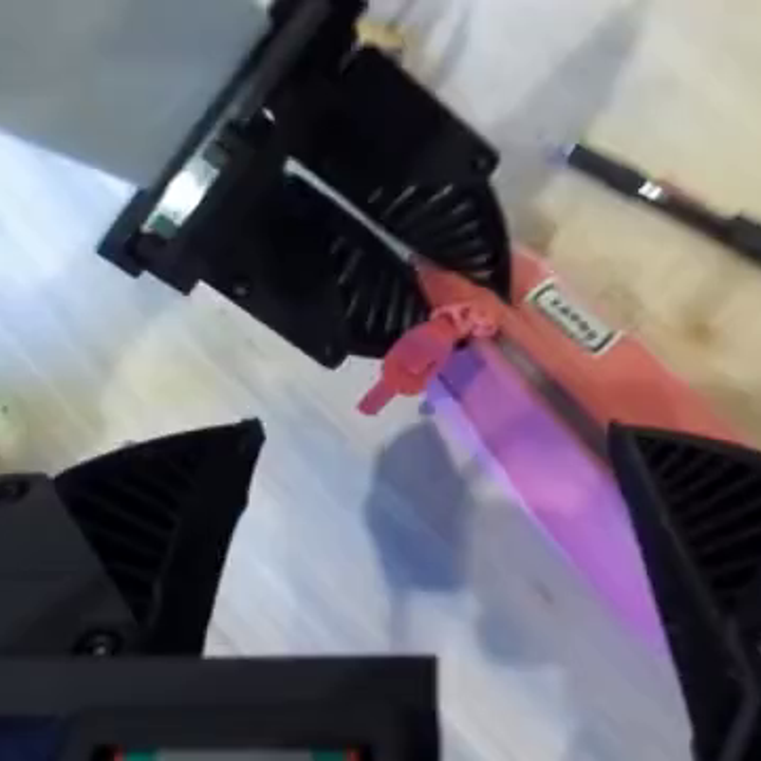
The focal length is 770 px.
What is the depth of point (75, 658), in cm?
10.9
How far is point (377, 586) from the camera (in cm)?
35.9
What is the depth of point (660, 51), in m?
0.332
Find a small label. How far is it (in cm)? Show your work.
Location: (584, 328)
Edge pixels: (534, 287), (610, 348)
Apparent size = √((610 - 534)² + (348 - 287)²) = 97 px
Real size ≈ 3.7 cm
Depth = focal length × real size / apparent size = 770 × 3.7 / 97 = 29.4 cm
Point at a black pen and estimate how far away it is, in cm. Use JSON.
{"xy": [753, 239], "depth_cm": 31.6}
